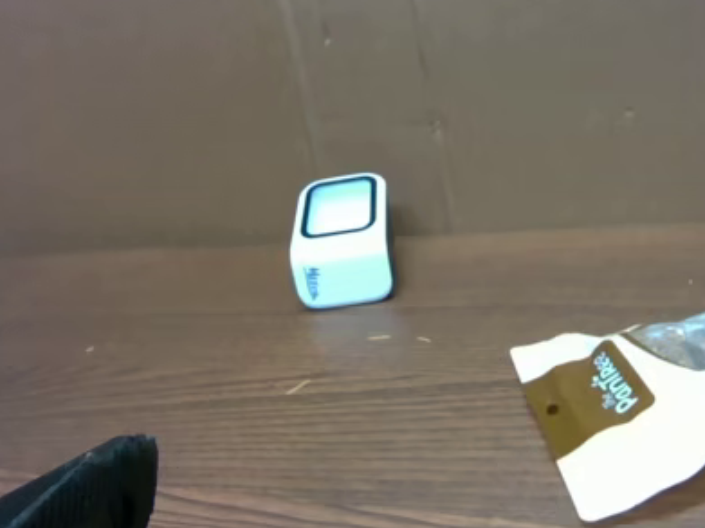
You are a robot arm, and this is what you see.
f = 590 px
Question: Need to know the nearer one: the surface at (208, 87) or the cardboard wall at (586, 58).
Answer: The cardboard wall at (586, 58).

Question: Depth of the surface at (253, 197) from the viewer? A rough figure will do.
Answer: 0.75 m.

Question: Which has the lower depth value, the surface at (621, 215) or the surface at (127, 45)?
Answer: The surface at (621, 215).

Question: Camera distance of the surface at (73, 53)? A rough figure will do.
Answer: 0.76 m.

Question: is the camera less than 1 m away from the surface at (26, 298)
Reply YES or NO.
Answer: YES.

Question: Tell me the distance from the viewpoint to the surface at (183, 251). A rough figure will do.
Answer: 0.79 m.

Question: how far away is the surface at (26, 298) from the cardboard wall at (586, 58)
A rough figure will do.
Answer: 0.69 m.

